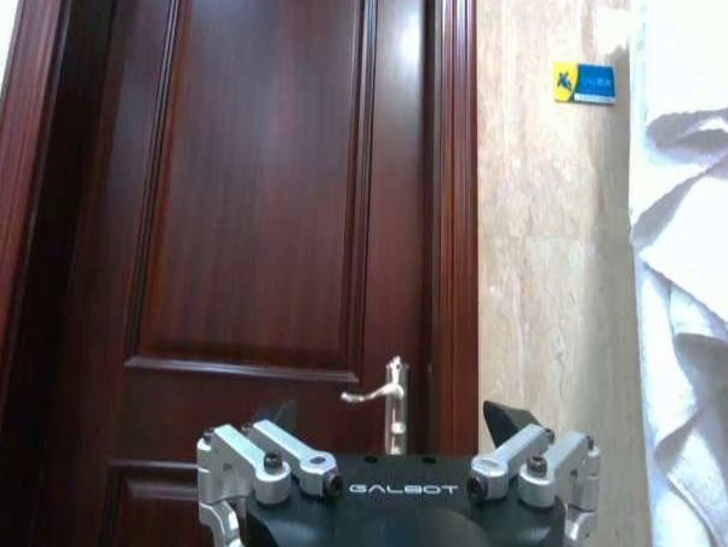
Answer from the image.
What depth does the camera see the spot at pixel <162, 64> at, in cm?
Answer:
Looks like 83.1 cm.
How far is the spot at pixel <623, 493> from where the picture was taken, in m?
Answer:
About 0.620 m from the camera.
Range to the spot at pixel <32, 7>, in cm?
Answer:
The depth is 71.2 cm.
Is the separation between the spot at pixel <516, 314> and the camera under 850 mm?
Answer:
yes
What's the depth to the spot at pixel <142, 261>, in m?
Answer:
0.755 m from the camera.
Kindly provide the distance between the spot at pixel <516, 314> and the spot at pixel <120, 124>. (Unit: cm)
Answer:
My estimate is 81.2 cm.
